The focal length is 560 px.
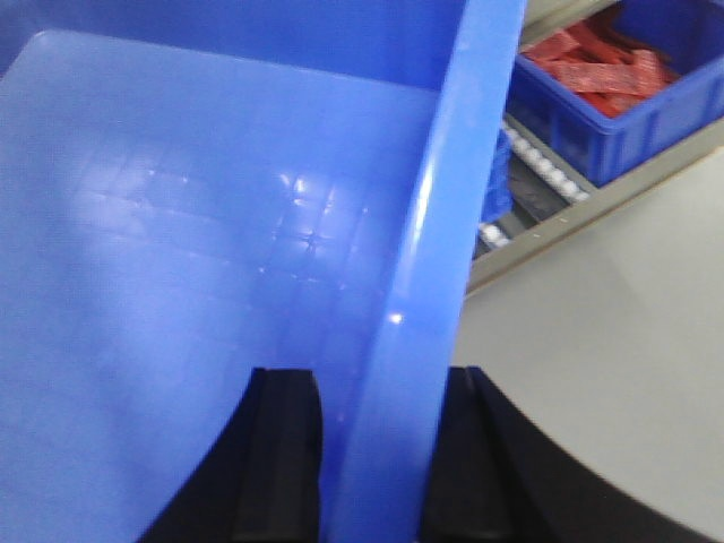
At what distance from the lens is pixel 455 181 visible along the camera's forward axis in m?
0.120

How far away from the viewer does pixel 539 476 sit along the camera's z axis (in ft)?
0.251

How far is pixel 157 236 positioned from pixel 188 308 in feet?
0.155

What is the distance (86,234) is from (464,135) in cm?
24.7

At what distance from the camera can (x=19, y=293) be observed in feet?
0.951

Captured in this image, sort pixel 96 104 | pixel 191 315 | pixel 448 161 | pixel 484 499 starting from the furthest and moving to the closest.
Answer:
pixel 96 104 > pixel 191 315 > pixel 448 161 > pixel 484 499

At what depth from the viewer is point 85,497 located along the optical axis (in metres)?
0.269

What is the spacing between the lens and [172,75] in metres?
0.340

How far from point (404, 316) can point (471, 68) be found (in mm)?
72

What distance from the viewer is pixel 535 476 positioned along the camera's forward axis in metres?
0.077

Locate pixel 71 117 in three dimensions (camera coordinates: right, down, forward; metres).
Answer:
(-0.180, -0.083, 0.346)

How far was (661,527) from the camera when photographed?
65mm

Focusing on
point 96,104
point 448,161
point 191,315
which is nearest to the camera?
point 448,161

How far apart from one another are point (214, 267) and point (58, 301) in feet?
0.273

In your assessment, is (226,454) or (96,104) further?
(96,104)

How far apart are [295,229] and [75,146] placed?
0.149m

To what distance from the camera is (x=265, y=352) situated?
258 millimetres

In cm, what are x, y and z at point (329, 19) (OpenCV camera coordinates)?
(-2.1, -14.3, 34.6)

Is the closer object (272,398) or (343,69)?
(272,398)

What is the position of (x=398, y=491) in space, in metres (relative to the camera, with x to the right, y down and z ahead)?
(0.006, 0.039, 0.091)

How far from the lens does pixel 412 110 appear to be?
32.8 centimetres

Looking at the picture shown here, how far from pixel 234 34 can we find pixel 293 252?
0.166 meters

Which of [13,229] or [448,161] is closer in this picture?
[448,161]
